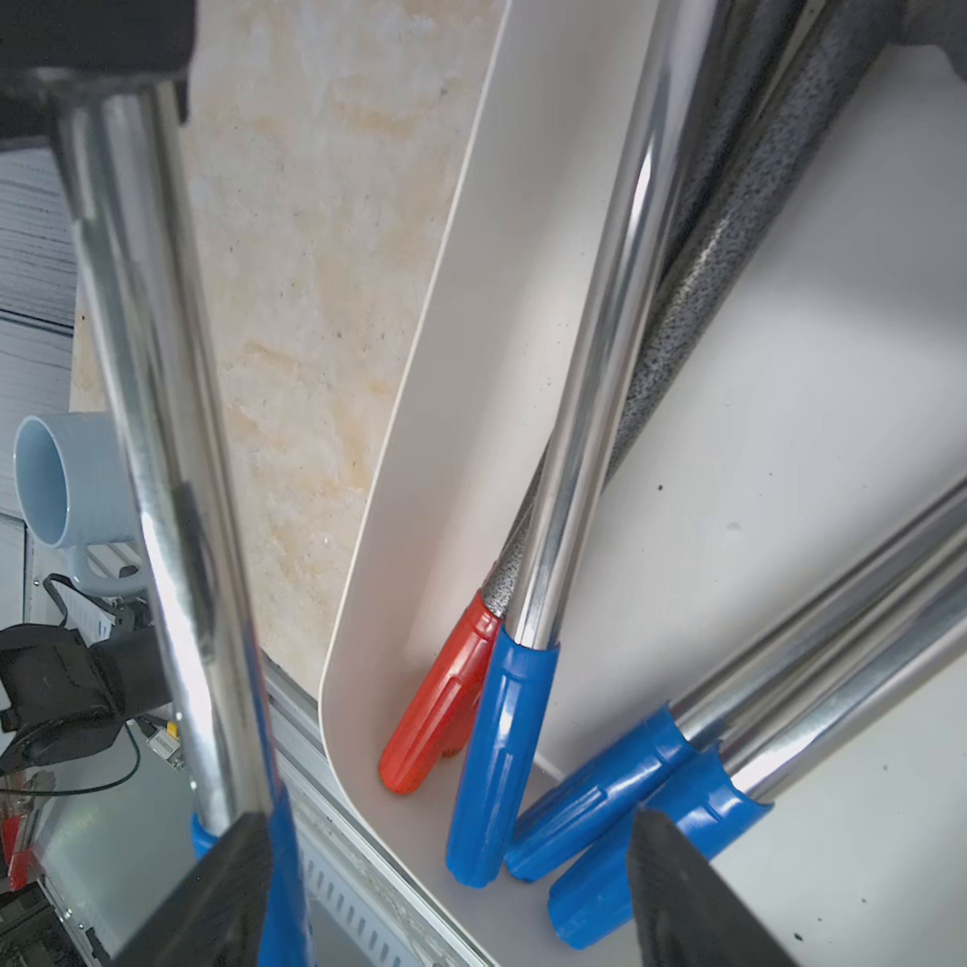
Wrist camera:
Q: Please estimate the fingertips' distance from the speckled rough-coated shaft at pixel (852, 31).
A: 8.6 inches
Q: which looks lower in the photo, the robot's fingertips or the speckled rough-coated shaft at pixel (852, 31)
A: the robot's fingertips
